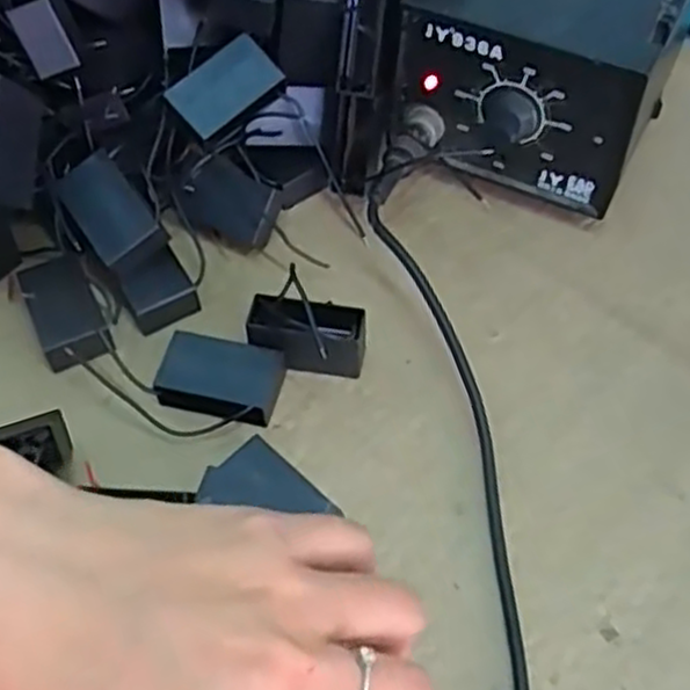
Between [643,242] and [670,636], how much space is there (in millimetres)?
185

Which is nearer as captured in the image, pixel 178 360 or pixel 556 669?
pixel 556 669

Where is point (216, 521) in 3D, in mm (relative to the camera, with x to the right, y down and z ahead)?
(-35, 47, 231)

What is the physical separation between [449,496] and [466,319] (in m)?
0.086

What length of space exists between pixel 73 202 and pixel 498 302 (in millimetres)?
196

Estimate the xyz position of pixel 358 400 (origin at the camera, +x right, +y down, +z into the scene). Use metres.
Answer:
(0.006, 0.024, 0.366)

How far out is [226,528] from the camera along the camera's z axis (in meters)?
0.230

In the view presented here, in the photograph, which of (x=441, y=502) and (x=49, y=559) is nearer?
(x=49, y=559)

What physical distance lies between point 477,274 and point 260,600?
226 millimetres

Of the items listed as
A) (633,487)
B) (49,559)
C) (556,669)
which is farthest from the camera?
(633,487)

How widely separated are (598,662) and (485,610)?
43mm

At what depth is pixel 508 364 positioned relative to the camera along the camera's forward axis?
37.2 cm

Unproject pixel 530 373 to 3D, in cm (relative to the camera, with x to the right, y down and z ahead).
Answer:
(8.0, 1.2, 36.9)

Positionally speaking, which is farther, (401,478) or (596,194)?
(596,194)

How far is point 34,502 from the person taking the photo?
0.713 feet

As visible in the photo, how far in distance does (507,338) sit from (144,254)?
0.165m

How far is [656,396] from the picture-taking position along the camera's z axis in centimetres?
36.0

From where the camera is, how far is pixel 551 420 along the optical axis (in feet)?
1.164

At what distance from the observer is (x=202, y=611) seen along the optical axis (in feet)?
0.696

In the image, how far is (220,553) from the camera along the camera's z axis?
0.733ft

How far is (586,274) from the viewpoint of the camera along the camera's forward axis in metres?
0.402

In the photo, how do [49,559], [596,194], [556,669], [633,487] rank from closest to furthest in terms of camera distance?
[49,559]
[556,669]
[633,487]
[596,194]

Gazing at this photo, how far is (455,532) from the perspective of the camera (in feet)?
1.090
